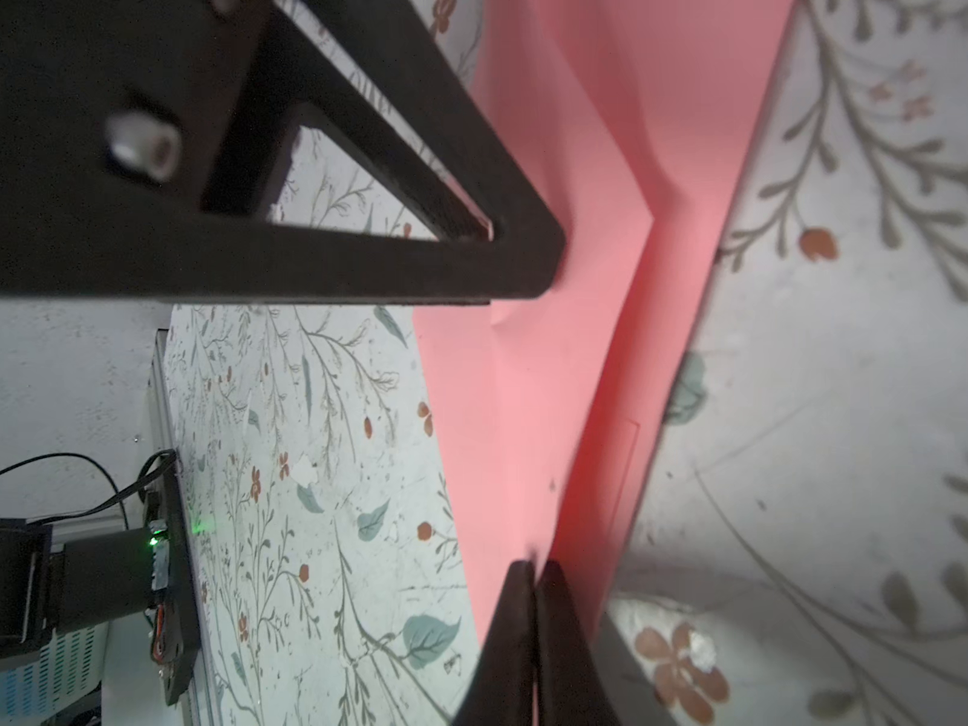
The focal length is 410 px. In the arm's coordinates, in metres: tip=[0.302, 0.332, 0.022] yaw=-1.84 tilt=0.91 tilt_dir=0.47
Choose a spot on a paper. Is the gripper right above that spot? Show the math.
Paper: at (671, 66)
Going straight down, the gripper lands at: (549, 577)
Gap right in the image: about 0.039 m
Gap up in the image: about 0.104 m
Image right, in the arm's axes = (cos(yaw), sin(yaw)) = (cos(-1.84), sin(-1.84)) = (-0.266, -0.964)
Image up, in the arm's axes = (-sin(yaw), cos(yaw)) = (0.964, -0.266)
Move = gap right * image right + gap up * image up = 0.039 * (-0.266, -0.964) + 0.104 * (0.964, -0.266) = (0.090, -0.065) m
New position = tip + move = (0.302, 0.332) + (0.090, -0.065) = (0.392, 0.267) m
Length of the move = sqrt(0.090^2 + (-0.065)^2) = 0.111 m
Lined up (within 0.02 m)? 0.111 >= 0.02, so no
